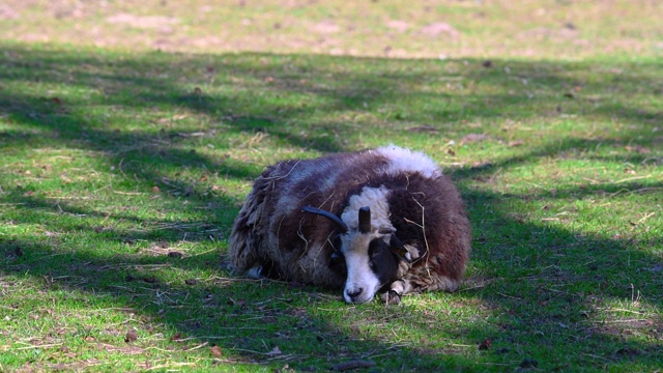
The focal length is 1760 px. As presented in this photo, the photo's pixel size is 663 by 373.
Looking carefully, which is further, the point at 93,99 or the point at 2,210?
the point at 93,99

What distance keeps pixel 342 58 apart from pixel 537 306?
63.8ft

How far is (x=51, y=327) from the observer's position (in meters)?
11.5

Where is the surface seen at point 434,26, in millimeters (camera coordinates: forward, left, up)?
(41156, -2405, 3734)

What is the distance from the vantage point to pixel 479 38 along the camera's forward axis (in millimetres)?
39562

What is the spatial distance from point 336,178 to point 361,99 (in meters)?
12.8

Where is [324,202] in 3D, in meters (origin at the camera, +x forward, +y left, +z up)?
(13.46, 0.05, -0.12)

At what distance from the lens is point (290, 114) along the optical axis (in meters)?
25.2

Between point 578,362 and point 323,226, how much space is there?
132 inches

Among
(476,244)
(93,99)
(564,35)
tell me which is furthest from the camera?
(564,35)

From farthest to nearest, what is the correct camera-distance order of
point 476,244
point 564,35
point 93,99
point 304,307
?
point 564,35
point 93,99
point 476,244
point 304,307

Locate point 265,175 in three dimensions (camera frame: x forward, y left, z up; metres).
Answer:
(14.97, 0.56, 0.09)

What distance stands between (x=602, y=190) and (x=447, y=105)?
755cm

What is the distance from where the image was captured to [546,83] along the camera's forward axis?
95.4ft

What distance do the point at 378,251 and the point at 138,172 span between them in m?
8.16

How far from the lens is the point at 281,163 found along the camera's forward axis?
15180mm

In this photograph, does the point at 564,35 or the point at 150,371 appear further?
the point at 564,35

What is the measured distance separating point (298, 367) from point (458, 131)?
14156 mm

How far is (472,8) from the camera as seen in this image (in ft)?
147

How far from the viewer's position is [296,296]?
13.0 meters

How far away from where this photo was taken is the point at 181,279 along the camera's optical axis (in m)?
13.7

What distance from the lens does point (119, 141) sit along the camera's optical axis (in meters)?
22.6
